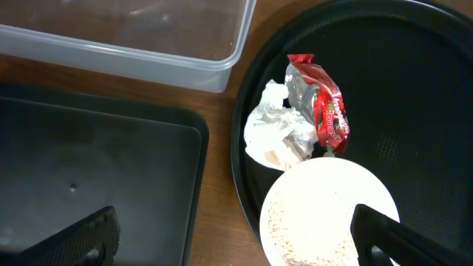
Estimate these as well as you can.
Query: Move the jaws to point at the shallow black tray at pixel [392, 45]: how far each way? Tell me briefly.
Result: Just 19.3 cm right and 4.0 cm up.
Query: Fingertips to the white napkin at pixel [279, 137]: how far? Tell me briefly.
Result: It's 14.7 cm.
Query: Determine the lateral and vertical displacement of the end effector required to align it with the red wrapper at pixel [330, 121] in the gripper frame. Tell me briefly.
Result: It's 9.2 cm right and 2.1 cm down.
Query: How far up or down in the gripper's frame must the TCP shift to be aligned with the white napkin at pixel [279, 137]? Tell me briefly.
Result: Shift 3.4 cm down.
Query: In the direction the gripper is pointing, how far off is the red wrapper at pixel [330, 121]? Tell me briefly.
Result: Close to 14.5 cm.
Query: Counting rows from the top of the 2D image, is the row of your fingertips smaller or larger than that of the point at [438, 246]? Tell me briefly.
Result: The row number is smaller for the fingertips.
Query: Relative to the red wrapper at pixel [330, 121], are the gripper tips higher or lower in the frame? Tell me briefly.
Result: The gripper tips are lower in the frame.
